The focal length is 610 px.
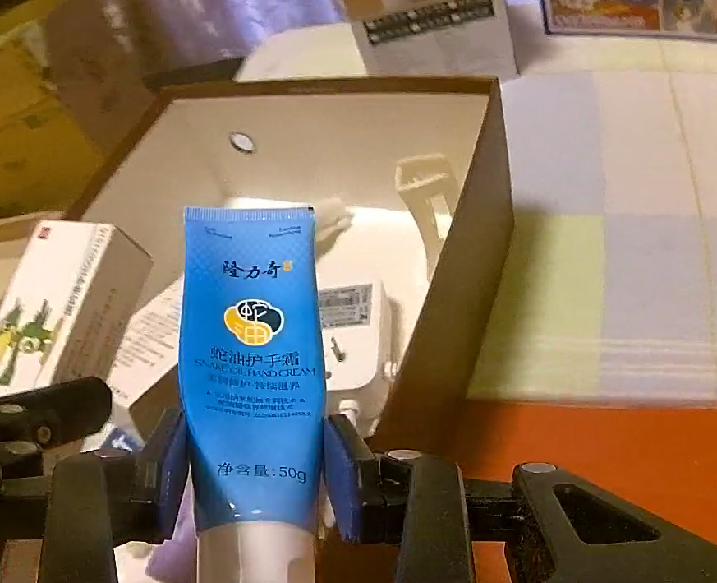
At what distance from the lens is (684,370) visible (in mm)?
316

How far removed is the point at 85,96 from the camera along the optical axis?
1.026 m

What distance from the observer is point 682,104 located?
0.444 metres

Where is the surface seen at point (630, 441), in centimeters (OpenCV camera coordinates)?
(15.0, 8.0, 30.4)

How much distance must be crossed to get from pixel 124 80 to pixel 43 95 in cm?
22.3

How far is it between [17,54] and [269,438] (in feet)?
3.424

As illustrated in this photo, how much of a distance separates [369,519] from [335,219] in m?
0.367

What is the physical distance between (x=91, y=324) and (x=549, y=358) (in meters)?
0.256

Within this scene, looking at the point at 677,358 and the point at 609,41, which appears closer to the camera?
the point at 677,358

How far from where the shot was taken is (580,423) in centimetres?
32.1

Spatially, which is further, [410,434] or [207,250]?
[410,434]

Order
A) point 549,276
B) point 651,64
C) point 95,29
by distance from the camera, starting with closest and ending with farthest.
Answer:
point 549,276 < point 651,64 < point 95,29

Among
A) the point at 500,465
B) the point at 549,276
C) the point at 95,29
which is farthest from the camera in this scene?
the point at 95,29

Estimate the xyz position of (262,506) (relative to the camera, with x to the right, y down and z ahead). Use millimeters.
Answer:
(-20, 47, 129)

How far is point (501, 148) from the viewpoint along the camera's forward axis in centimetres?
34.8

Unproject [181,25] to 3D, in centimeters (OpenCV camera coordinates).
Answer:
(-49.6, -77.8, 161.7)

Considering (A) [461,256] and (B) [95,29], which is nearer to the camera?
(A) [461,256]

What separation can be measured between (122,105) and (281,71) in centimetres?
66.1

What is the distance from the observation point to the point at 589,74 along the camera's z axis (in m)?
0.495

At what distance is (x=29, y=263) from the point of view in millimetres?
199

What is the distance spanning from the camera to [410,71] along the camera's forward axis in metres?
0.506

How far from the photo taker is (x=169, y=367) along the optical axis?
1.079 ft

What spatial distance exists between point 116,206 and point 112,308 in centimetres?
22.0
